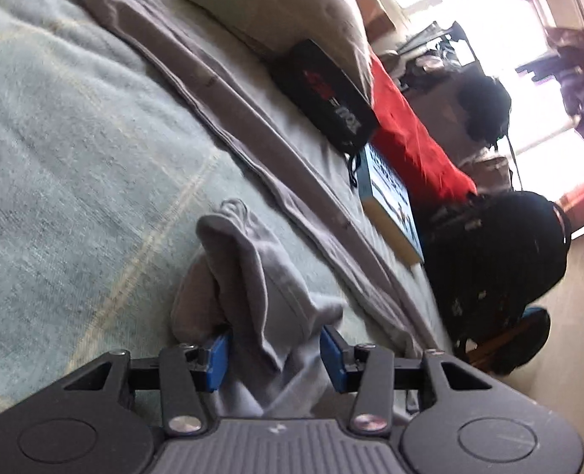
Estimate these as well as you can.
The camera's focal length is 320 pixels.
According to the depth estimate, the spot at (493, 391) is 6 centimeters from the camera.
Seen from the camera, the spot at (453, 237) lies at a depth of 68 centimeters.
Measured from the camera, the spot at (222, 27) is 37 centimeters away.
